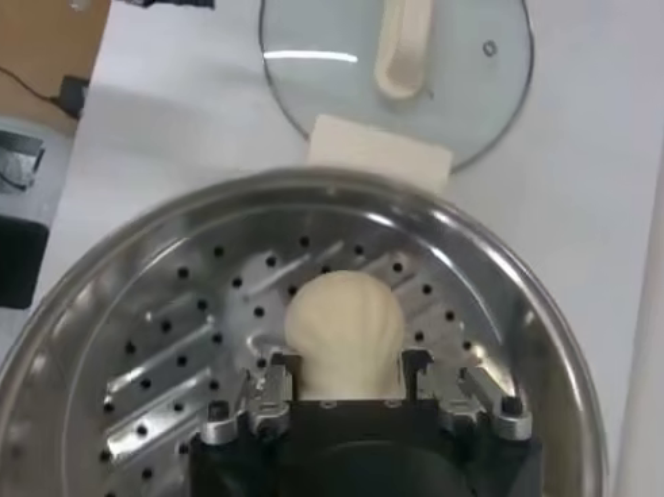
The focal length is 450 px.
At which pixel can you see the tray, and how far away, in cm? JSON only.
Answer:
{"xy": [162, 365], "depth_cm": 26.9}

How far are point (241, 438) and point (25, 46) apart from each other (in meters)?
1.348

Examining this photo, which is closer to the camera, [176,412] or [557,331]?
[557,331]

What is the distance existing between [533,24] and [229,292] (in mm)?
433

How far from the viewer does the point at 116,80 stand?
0.436m

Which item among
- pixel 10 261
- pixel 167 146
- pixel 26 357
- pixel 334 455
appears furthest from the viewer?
pixel 10 261

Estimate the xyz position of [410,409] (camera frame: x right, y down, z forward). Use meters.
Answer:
(0.028, 0.057, 0.155)

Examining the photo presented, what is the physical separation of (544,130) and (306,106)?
0.250m

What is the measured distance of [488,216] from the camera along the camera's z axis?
0.456 m

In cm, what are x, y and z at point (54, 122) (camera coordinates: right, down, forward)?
(-68.9, -31.3, 109.8)

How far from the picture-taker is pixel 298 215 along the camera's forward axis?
0.901ft

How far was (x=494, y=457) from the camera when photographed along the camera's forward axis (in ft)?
0.451

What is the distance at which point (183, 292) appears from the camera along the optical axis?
27.2cm

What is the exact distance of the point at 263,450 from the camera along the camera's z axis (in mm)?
141

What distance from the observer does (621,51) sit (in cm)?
48.7

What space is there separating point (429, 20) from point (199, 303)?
29.6 cm

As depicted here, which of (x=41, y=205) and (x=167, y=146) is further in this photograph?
(x=41, y=205)

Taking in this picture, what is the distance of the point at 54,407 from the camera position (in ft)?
0.794
